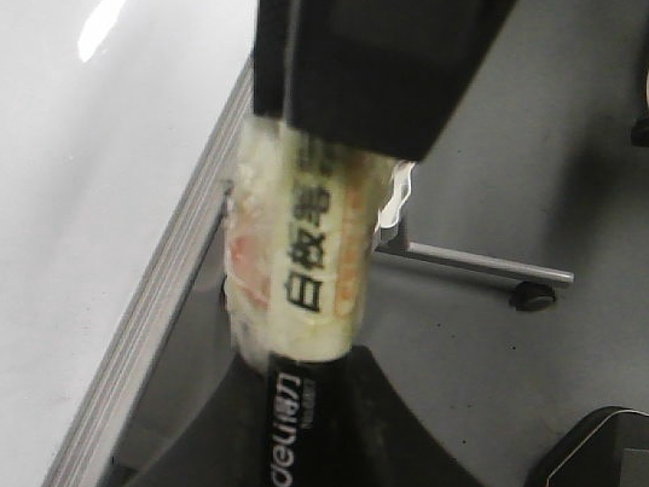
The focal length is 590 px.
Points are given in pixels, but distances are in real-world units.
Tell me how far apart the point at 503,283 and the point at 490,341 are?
14.1cm

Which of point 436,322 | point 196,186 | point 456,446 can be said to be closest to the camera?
point 196,186

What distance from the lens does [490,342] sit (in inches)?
51.49

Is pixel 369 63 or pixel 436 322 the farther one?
pixel 436 322

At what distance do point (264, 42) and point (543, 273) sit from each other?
1.352 metres

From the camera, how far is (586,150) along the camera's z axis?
149.8 cm

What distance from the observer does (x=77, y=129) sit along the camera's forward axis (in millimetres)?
216

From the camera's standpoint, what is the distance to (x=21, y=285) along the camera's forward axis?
0.202m

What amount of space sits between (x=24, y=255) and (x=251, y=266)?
0.473ft

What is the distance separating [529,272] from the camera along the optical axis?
134.7cm

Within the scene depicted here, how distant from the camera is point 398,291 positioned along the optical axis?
1.386 m

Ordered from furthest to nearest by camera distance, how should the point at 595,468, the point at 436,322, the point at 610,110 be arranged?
1. the point at 610,110
2. the point at 436,322
3. the point at 595,468

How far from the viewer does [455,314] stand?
1.345 m

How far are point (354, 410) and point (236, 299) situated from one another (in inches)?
0.99

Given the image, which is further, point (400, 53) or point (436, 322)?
point (436, 322)

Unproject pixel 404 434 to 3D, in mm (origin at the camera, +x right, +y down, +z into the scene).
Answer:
(11, 26, 84)

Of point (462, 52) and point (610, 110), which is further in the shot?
point (610, 110)

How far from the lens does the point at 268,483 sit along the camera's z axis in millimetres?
96

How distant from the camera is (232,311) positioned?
98 millimetres

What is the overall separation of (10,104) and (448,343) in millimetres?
1208

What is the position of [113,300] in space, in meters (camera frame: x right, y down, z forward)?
(-0.079, 0.021, 0.221)

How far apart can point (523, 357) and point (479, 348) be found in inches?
3.55

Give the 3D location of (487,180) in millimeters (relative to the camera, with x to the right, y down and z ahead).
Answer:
(404, -157, 1493)
